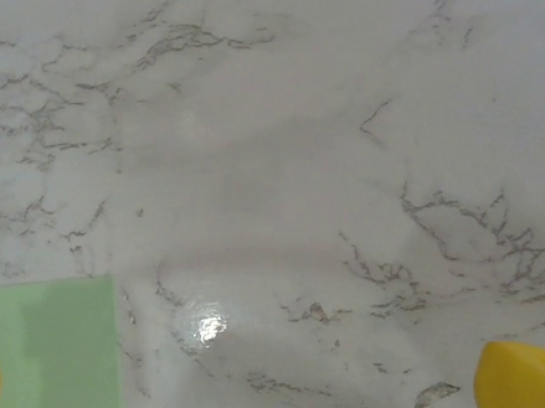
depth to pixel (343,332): 0.166 m
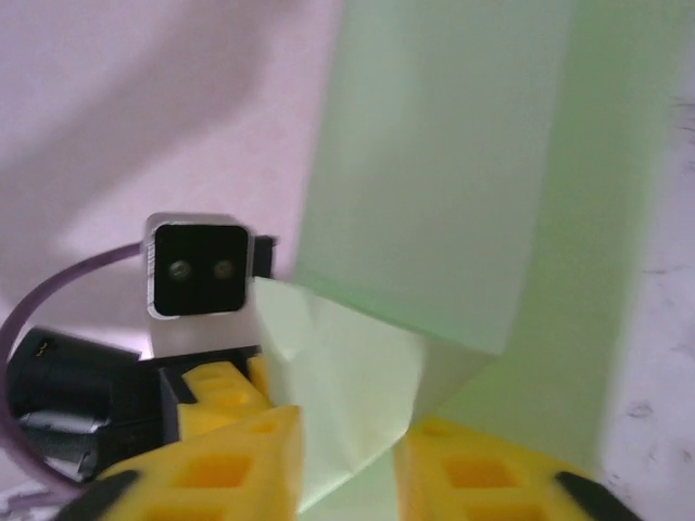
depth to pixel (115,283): 0.611 m
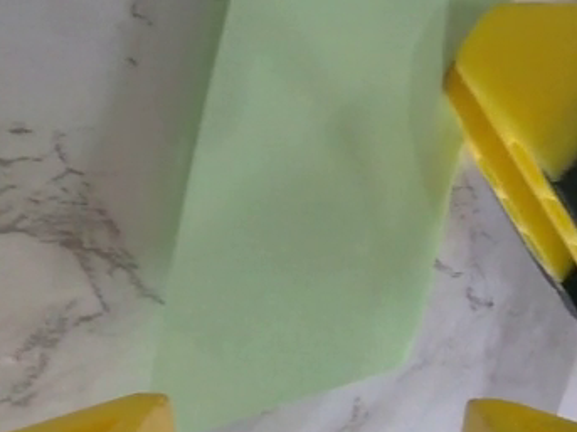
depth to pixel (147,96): 0.104 m
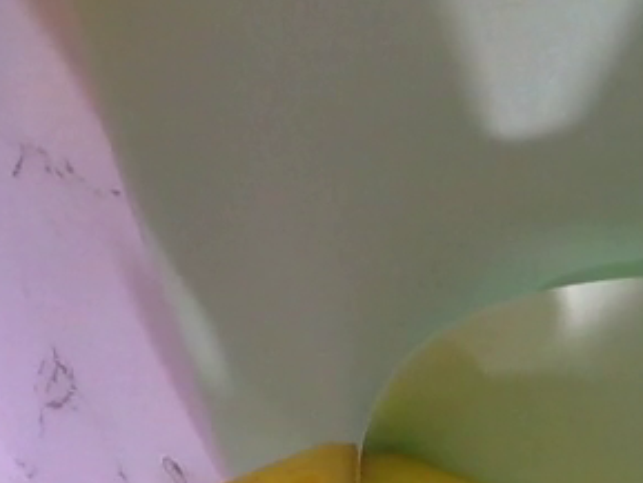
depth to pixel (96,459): 0.139 m
